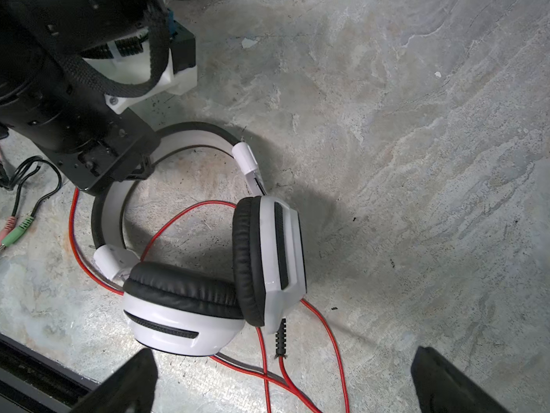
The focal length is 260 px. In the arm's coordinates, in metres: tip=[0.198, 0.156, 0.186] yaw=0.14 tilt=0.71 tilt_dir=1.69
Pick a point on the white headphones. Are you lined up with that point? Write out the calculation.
White headphones: pixel (187, 310)
Going straight down, the gripper lands at: (280, 321)
Gap right in the image ≈ -0.065 m
Gap up in the image ≈ 0.009 m
Image right, in the arm's axes = (cos(yaw), sin(yaw)) = (cos(0.14), sin(0.14)) = (0.990, 0.140)
Image up, in the arm's axes = (-sin(yaw), cos(yaw)) = (-0.140, 0.990)
Move = gap right × image right + gap up × image up = -0.065 × (0.990, 0.140) + 0.009 × (-0.140, 0.990) = (-0.066, 0.000) m
Target = tip + move = (0.198, 0.156) + (-0.066, 0.000) = (0.132, 0.156) m
Distance to move = √((-0.066)² + 0.000²) = 0.066 m
Lined up (within 0.02 m)? 0.066 ≥ 0.02, so no
